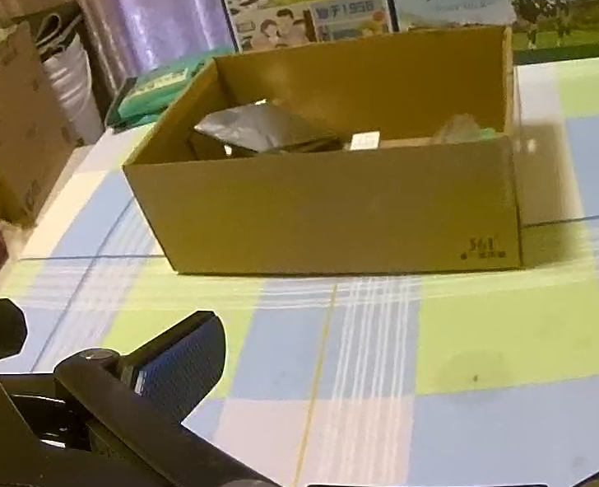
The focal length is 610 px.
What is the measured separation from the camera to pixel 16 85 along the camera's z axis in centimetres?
144.3

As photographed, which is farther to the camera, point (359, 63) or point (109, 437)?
point (359, 63)

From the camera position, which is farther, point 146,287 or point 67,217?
point 67,217

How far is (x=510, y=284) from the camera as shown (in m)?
0.483

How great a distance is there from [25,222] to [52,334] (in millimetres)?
948

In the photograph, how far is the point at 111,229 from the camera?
2.322ft

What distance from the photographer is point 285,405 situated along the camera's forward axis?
17.92 inches

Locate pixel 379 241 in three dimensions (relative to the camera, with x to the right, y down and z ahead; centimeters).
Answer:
(6.6, -0.2, 50.6)

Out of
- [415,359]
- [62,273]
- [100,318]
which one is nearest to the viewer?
[415,359]

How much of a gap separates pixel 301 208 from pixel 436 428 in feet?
0.673

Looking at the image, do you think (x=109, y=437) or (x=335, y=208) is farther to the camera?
(x=335, y=208)

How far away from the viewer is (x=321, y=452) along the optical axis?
0.414 meters

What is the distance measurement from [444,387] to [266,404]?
0.134 meters

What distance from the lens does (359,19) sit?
0.756 meters

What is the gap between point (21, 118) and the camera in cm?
145.5

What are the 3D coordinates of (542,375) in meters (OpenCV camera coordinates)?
(0.168, 0.097, 0.407)

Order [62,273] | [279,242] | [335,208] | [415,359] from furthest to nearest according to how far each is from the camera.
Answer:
1. [62,273]
2. [279,242]
3. [335,208]
4. [415,359]

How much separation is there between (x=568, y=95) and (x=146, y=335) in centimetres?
53.6

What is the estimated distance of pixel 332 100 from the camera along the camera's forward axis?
0.668 m

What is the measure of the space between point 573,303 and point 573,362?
0.058 m

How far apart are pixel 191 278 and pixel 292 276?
10.6 centimetres

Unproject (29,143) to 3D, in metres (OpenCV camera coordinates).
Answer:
(-0.710, -0.233, 1.481)

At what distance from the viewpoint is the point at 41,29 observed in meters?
1.644
